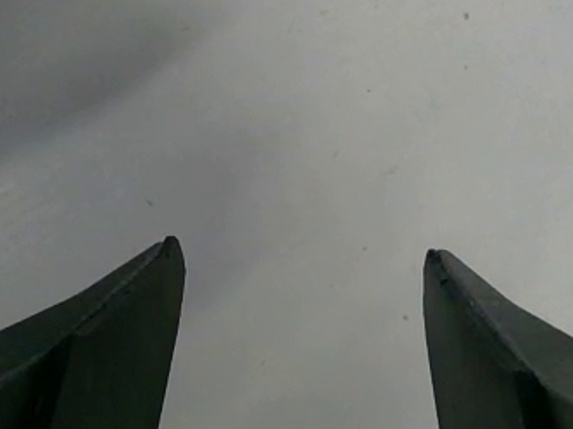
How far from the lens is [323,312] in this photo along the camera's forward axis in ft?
0.96

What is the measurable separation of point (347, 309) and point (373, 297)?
0.01 meters

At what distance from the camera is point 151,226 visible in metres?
0.23

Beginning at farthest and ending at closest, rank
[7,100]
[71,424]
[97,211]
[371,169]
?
[371,169], [97,211], [7,100], [71,424]

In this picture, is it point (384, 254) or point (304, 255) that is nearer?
point (304, 255)

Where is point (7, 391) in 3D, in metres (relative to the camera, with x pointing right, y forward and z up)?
(-0.029, 0.074, -0.019)

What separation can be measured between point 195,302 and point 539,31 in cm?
21.0

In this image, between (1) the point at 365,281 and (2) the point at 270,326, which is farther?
(1) the point at 365,281

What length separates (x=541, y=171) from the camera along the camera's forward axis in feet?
1.16

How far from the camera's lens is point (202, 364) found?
264 millimetres

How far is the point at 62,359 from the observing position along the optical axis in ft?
0.29

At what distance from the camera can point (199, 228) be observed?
0.806 feet

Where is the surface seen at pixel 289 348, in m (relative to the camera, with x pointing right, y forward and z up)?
(0.001, 0.288, -0.057)

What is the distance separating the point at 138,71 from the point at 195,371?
117 millimetres

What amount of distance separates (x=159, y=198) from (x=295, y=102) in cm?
6.2

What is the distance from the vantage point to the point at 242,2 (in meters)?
0.23

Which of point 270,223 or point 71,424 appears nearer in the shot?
point 71,424

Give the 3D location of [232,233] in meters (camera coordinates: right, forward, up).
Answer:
(-0.020, 0.254, -0.007)

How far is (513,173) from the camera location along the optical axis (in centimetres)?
34.1

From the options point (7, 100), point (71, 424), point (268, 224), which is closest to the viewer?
point (71, 424)

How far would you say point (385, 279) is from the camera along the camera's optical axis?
310mm

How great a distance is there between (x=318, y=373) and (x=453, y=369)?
0.19 metres

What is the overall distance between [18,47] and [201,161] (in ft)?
0.23
